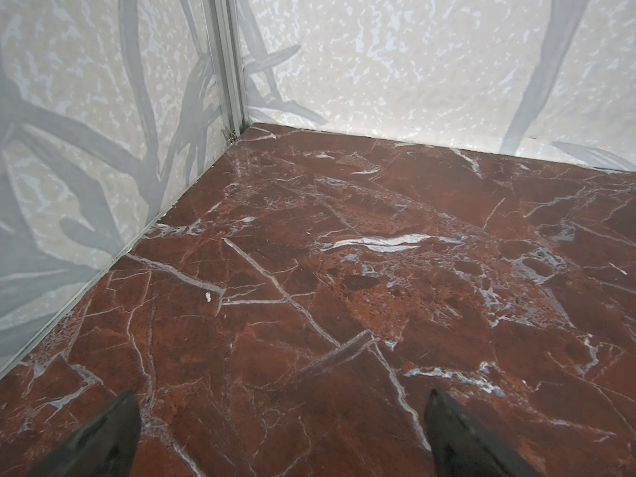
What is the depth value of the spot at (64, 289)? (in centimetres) 25.9 centimetres.
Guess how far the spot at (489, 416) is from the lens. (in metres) 0.179 metres.
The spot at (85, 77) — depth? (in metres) 0.244 metres.
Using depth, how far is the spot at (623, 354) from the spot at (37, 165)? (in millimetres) 447 millimetres.
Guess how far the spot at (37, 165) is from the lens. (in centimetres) 21.8 centimetres.
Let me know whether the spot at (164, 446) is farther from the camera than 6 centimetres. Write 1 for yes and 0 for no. 1
